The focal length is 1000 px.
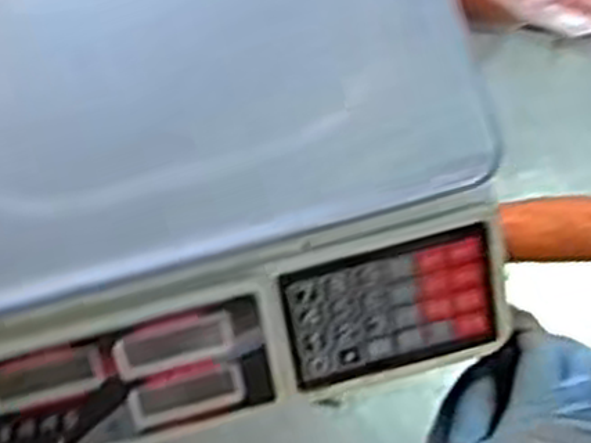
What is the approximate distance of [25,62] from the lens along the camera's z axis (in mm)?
509

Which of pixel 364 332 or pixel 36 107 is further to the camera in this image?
pixel 364 332

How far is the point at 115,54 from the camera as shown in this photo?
1.709ft

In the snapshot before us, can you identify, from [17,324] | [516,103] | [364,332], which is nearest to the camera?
[17,324]

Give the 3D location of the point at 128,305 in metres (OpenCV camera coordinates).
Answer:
(-0.087, 0.044, 0.521)

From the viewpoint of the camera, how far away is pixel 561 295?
67.6 centimetres

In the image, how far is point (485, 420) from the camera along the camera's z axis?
23.26 inches

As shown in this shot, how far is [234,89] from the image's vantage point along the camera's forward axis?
20.86 inches

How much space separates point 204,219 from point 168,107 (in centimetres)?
6.2

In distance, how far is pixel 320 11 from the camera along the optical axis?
0.527 metres

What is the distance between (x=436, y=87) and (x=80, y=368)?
9.28 inches

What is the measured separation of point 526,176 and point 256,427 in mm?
224

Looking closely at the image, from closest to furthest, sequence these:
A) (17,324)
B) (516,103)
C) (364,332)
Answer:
(17,324) → (364,332) → (516,103)

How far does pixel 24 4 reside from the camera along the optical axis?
20.10 inches

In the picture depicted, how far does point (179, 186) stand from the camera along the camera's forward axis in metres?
0.528

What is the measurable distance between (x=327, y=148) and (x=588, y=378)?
199mm

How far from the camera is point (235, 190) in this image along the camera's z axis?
0.531m

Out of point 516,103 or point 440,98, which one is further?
point 516,103

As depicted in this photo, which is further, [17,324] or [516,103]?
[516,103]

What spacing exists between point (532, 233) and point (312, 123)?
0.150 m

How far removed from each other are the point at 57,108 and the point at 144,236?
3.20 inches

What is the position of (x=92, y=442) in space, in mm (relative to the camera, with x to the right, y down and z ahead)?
(-111, 120, 549)

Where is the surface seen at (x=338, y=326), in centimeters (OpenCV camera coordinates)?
(2.2, 5.6, 55.9)
